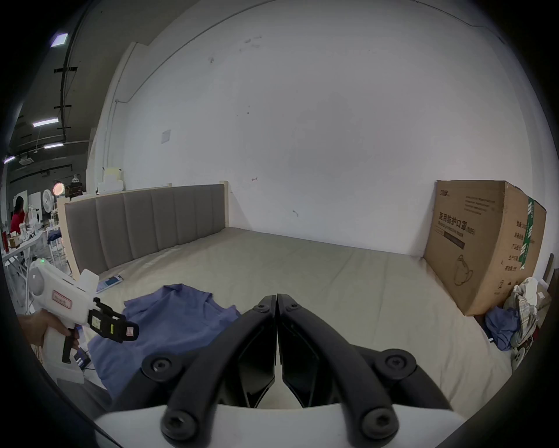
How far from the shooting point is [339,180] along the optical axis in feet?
3.16

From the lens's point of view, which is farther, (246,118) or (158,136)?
(158,136)

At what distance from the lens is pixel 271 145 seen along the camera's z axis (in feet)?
3.57

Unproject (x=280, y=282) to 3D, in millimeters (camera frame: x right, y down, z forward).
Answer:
(3, 220, 603)

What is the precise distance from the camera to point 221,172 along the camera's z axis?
1.31m

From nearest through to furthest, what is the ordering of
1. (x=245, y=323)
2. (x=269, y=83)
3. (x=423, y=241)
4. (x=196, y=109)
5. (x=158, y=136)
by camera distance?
(x=245, y=323) < (x=423, y=241) < (x=269, y=83) < (x=196, y=109) < (x=158, y=136)

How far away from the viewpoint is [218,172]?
1325 mm

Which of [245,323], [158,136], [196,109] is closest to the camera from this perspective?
[245,323]

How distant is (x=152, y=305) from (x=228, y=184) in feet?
3.62

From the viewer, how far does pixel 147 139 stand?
1745mm

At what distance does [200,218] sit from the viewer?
1.06 meters

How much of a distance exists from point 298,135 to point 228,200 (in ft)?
2.47

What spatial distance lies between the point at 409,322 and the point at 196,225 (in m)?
1.22

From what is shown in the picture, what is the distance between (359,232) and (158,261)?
1163mm

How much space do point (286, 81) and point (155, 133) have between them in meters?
1.90

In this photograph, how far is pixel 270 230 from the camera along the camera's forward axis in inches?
48.60

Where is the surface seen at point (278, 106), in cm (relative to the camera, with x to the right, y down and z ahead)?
(-0.6, -84.9, 99.7)

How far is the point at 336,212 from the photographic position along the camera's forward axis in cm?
101.4

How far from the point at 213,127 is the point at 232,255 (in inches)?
46.47

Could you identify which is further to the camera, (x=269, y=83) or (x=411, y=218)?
(x=269, y=83)

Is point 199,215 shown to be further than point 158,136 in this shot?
No

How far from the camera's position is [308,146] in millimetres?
991

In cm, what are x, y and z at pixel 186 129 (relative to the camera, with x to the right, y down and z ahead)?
(-99.6, -101.4, 139.6)
